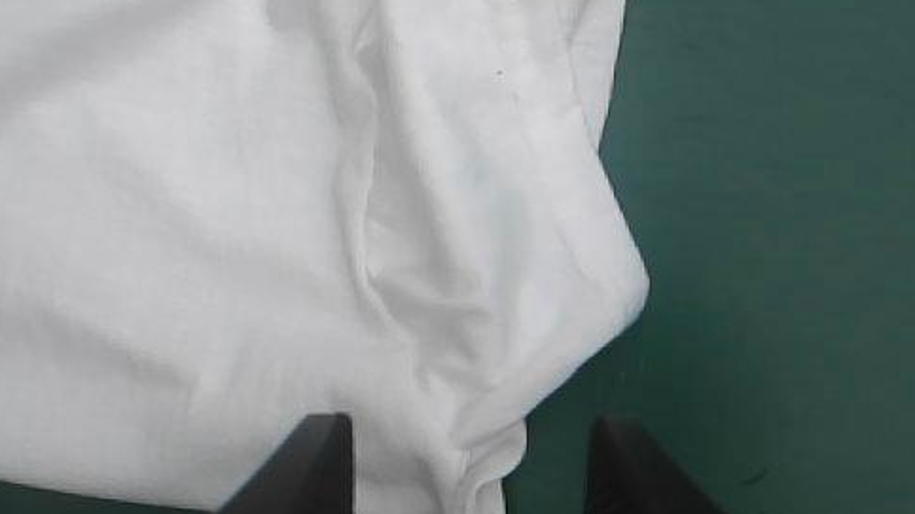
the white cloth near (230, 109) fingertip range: 7.9 in
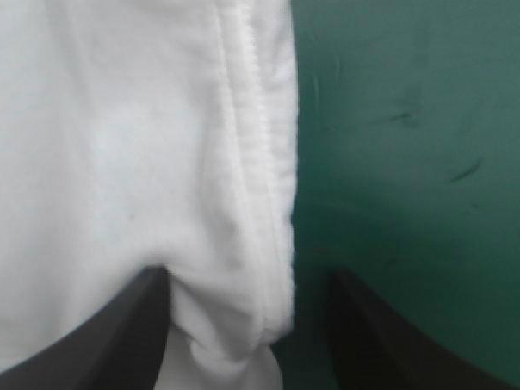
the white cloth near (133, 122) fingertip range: 2.3 in
